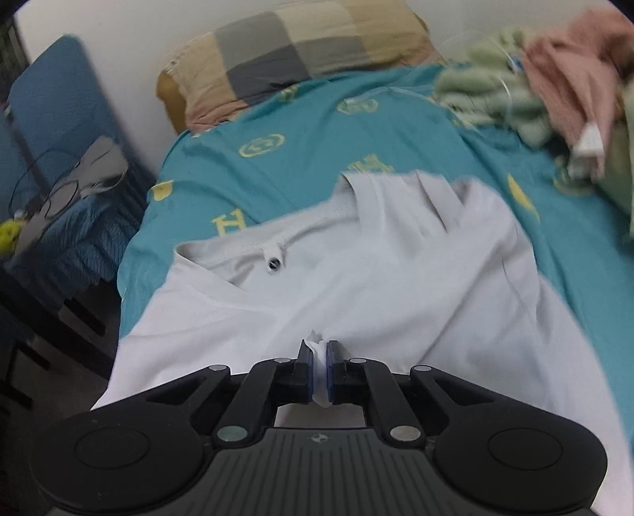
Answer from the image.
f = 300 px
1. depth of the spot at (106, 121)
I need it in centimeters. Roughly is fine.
64
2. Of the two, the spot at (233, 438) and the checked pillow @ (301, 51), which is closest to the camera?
spot at (233, 438)
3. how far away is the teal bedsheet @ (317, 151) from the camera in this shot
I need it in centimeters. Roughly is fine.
32
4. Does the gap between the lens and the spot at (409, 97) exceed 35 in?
no
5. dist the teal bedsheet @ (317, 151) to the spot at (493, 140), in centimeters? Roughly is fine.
21
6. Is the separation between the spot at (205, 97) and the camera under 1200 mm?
yes
